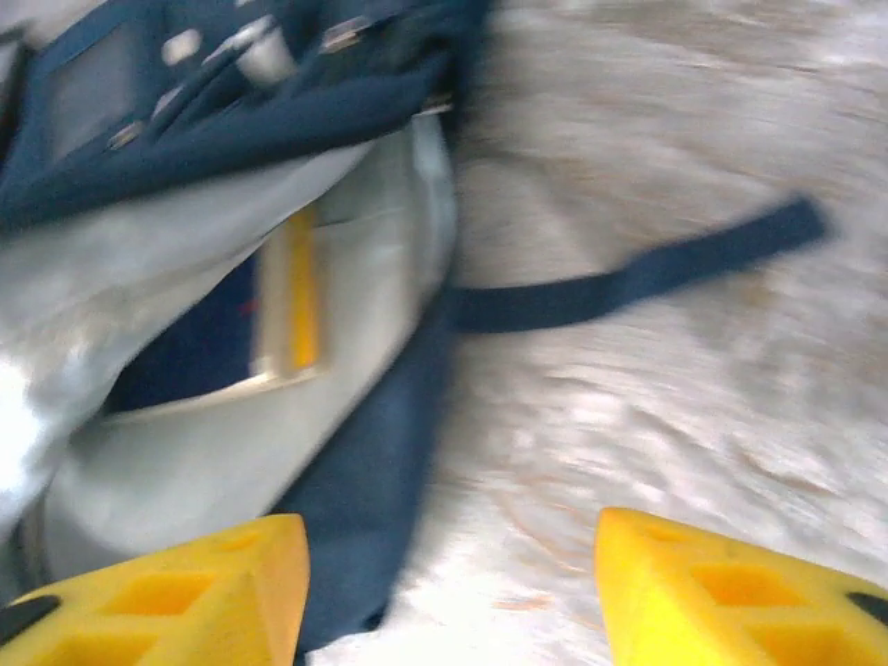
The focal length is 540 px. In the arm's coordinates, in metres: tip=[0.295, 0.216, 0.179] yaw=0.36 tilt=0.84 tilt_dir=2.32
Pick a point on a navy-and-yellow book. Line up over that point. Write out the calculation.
Navy-and-yellow book: pixel (221, 348)
Spot straight below the gripper: (596, 516)
Offset right in the picture ≈ -0.167 m
Offset up in the picture ≈ 0.080 m
Picture right, in the arm's axes = (cos(yaw), sin(yaw)) = (cos(0.36), sin(0.36)) = (0.936, 0.352)
Picture up, in the arm's axes = (-sin(yaw), cos(yaw)) = (-0.352, 0.936)
Move = offset right × picture right + offset up × picture up = -0.167 × (0.936, 0.352) + 0.080 × (-0.352, 0.936) = (-0.184, 0.016) m
New position = tip + move = (0.295, 0.216) + (-0.184, 0.016) = (0.111, 0.232) m
Length of the move = √((-0.184)² + 0.016²) = 0.185 m
Lined up already (within 0.02 m)? 0.185 ≥ 0.02, so no
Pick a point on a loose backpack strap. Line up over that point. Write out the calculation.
Loose backpack strap: pixel (652, 271)
Spot straight below the gripper: (596, 516)
Offset right in the picture ≈ 0.035 m
Offset up in the picture ≈ 0.108 m
Picture right, in the arm's axes = (cos(yaw), sin(yaw)) = (cos(0.36), sin(0.36)) = (0.936, 0.352)
Picture up, in the arm's axes = (-sin(yaw), cos(yaw)) = (-0.352, 0.936)
Move = offset right × picture right + offset up × picture up = 0.035 × (0.936, 0.352) + 0.108 × (-0.352, 0.936) = (-0.005, 0.113) m
New position = tip + move = (0.295, 0.216) + (-0.005, 0.113) = (0.290, 0.329) m
Length of the move = √((-0.005)² + 0.113²) = 0.113 m
Lined up already (within 0.02 m)? 0.113 ≥ 0.02, so no
